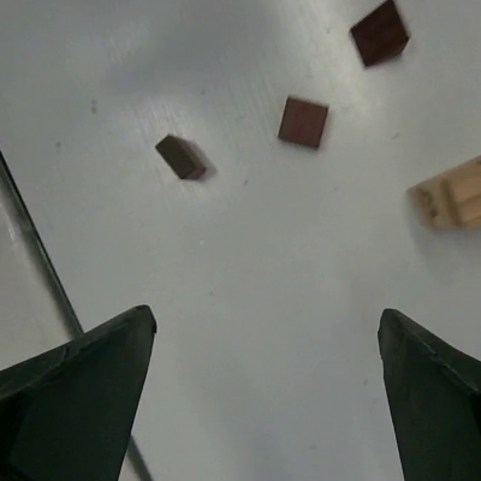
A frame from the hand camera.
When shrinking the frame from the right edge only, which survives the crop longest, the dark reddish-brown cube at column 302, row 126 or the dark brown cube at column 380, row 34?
The dark reddish-brown cube.
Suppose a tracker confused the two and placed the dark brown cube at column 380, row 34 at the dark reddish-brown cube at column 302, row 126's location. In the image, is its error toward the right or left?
Left.
